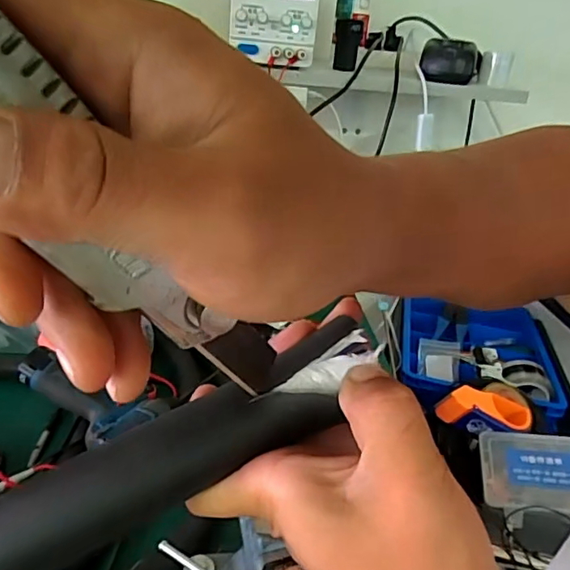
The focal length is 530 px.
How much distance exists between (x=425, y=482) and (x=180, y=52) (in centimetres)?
13.9

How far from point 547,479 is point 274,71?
0.73m

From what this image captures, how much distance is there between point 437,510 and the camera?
0.16 m

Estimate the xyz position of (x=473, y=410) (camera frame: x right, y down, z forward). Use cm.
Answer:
(29.9, 19.9, 84.2)

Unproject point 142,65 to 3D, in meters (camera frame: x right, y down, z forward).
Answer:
(-0.030, -0.046, 0.111)

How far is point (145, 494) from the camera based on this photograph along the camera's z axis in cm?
18.9

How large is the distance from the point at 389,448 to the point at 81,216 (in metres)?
0.12

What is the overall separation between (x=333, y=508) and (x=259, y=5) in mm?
744

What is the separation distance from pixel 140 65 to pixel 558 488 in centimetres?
84.7

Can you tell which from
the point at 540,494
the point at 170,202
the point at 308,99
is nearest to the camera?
the point at 170,202

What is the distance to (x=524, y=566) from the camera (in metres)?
0.71

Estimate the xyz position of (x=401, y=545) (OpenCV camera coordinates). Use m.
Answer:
(0.036, 0.080, 0.162)

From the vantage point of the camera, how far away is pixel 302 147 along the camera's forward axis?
0.391 ft

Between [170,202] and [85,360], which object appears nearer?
[170,202]

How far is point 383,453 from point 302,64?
0.75 m

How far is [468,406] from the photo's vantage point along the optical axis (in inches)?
33.02

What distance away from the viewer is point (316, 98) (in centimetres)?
84.5

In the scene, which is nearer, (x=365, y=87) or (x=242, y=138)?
(x=242, y=138)

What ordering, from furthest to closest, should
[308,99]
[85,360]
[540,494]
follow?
[308,99] → [540,494] → [85,360]

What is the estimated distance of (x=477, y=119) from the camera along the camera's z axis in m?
1.15

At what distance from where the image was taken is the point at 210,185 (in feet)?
0.34

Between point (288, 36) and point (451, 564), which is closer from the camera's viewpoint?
point (451, 564)

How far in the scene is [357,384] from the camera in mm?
187
